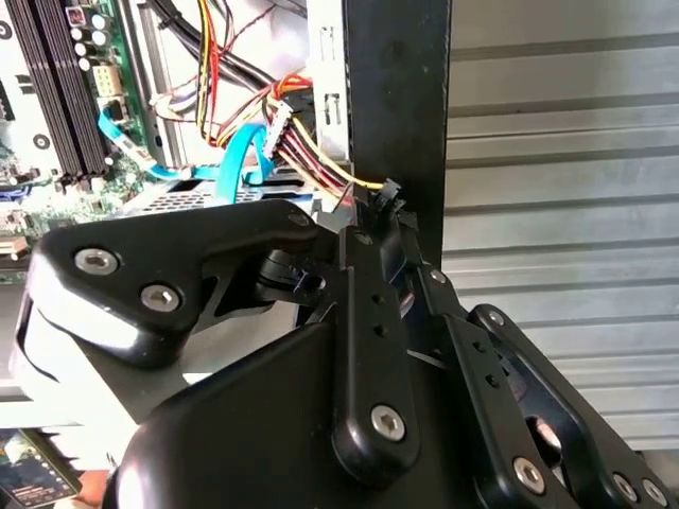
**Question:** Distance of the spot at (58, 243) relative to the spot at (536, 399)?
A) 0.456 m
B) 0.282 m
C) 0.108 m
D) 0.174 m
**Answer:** C)

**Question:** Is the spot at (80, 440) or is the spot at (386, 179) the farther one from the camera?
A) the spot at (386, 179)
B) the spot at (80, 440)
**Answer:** B)

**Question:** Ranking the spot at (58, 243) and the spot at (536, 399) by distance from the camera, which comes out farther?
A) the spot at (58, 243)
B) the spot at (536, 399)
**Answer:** B)

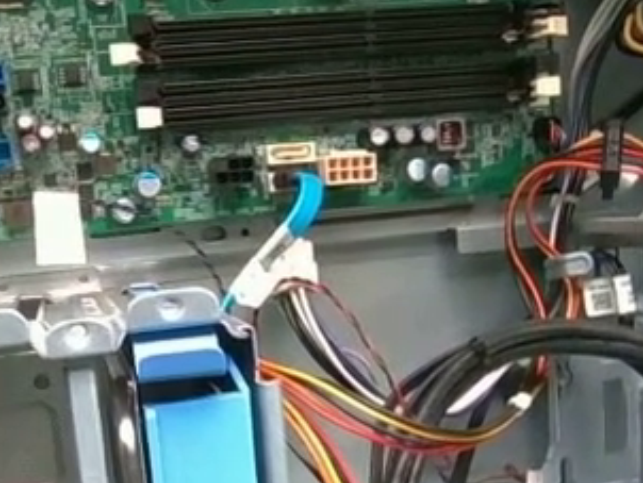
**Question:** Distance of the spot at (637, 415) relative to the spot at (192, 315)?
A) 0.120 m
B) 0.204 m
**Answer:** B)

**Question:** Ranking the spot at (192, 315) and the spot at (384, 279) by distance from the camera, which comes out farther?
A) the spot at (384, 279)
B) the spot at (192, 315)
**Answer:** A)

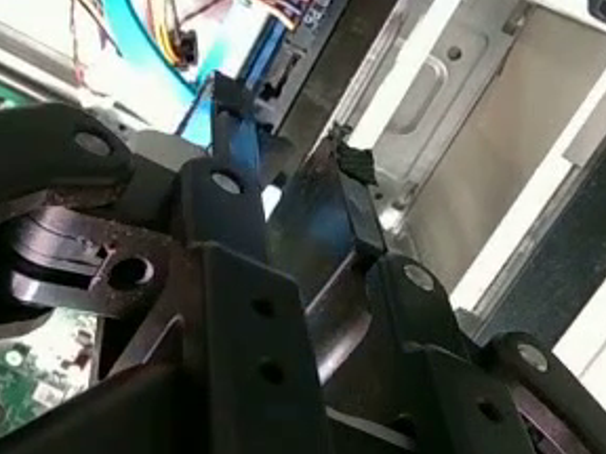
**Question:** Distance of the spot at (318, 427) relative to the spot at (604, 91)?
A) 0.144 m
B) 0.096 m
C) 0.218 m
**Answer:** A)

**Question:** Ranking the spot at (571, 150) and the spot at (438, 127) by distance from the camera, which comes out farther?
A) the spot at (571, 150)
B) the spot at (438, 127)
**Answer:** B)

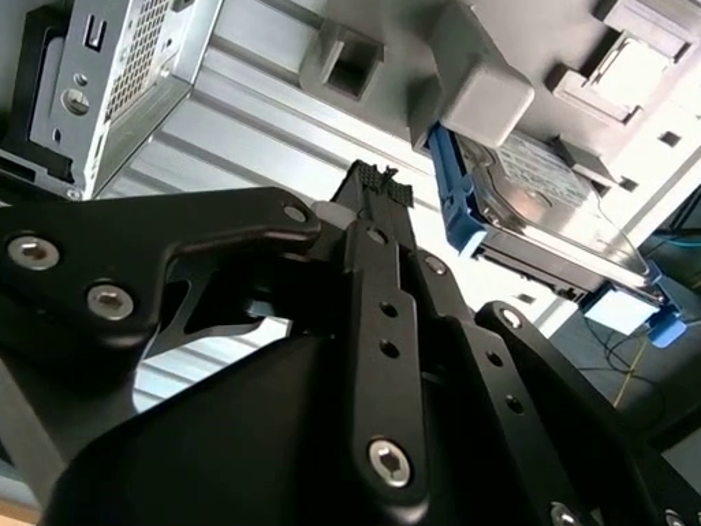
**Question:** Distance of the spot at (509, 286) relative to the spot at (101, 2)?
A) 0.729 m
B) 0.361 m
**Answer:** B)

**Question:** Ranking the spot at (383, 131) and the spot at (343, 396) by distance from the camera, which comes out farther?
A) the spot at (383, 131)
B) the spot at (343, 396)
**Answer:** A)

